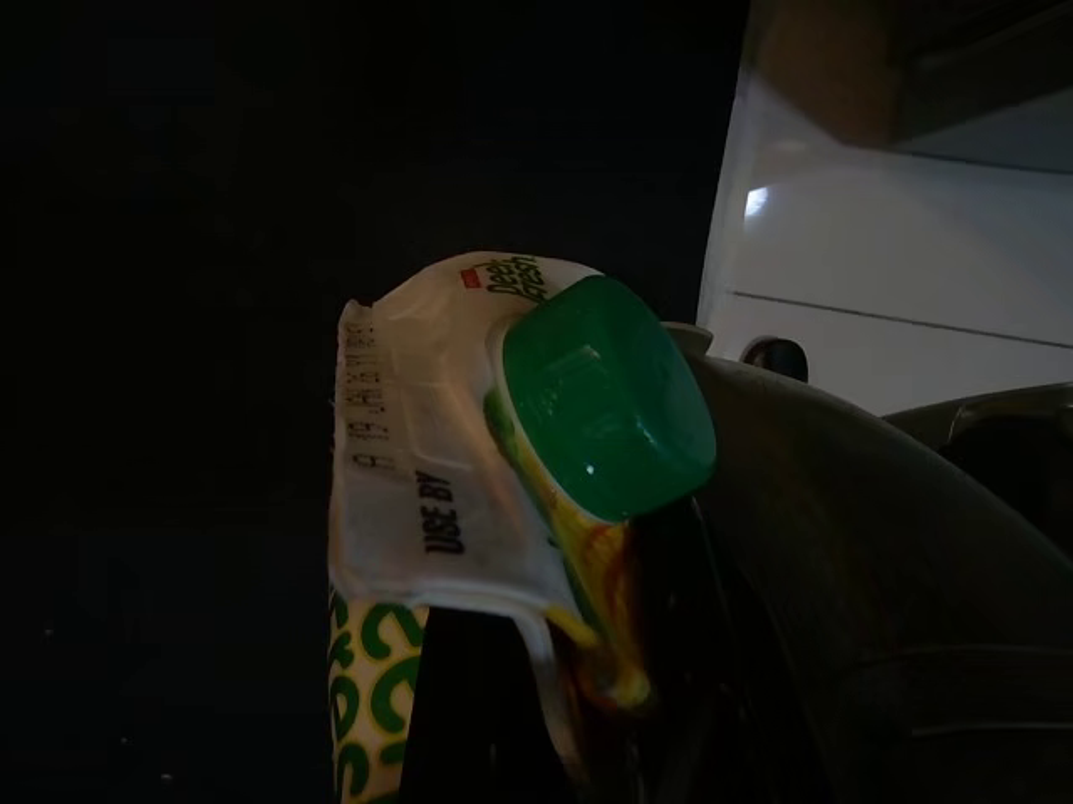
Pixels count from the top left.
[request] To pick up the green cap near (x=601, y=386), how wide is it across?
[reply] about 19 millimeters
